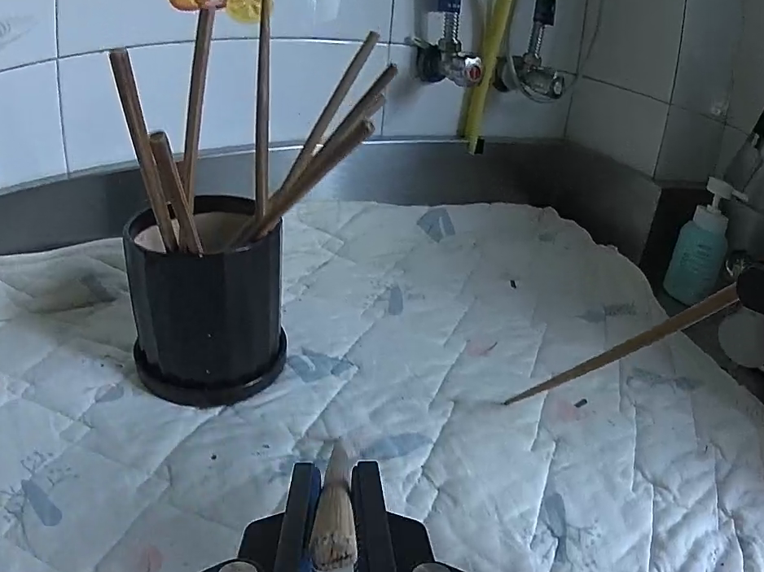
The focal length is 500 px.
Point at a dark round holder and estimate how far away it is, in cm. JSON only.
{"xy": [209, 340], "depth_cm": 30.7}
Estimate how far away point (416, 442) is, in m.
0.311
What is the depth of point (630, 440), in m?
0.314
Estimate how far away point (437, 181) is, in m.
0.562
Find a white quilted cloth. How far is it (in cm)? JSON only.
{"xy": [10, 476], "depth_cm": 25.6}
